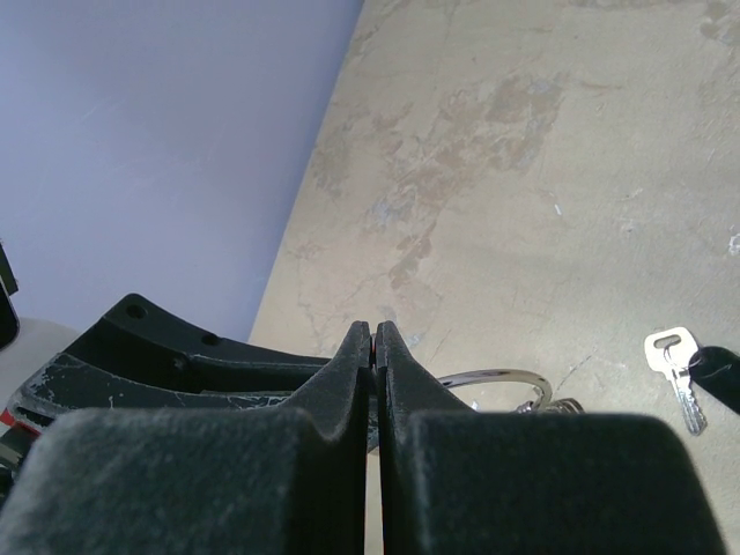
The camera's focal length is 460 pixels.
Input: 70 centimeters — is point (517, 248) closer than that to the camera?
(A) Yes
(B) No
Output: A
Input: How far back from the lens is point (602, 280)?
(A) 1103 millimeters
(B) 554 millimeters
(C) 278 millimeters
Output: C
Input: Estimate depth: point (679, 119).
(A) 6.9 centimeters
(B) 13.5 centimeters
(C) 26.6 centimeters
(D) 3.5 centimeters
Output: C
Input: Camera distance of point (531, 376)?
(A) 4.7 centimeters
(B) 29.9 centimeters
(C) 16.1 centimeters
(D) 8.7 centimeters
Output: B
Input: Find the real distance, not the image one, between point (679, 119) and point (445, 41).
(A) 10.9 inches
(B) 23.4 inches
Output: A
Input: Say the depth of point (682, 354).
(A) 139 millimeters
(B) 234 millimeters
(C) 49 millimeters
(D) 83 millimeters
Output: B
